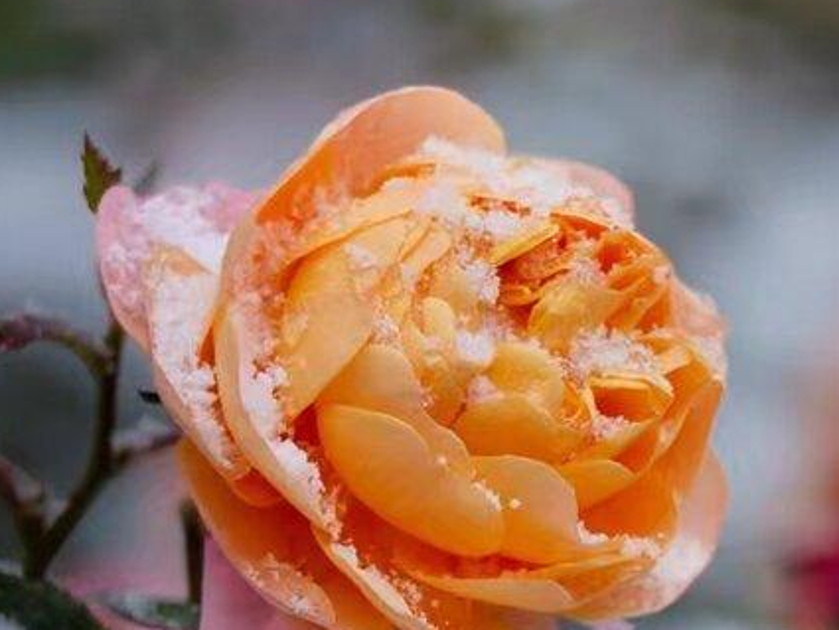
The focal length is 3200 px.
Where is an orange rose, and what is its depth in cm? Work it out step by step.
Location: (425, 403)
Endpoints: (222, 186), (624, 617)
Size in the image = sqrt((624 - 222)**2 + (617 - 186)**2) = 589 px
True size ~ 7.0 cm
Depth = focal length * true size / size in the image = 3200 * 7.0 / 589 = 38.0 cm
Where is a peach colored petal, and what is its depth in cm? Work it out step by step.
Location: (174, 295)
Endpoints: (156, 196), (222, 471)
Size in the image = sqrt((222 - 156)**2 + (471 - 196)**2) = 283 px
True size ~ 3.3 cm
Depth = focal length * true size / size in the image = 3200 * 3.3 / 283 = 37.3 cm
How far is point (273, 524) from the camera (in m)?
0.38
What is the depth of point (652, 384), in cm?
38.6
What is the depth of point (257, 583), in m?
0.37
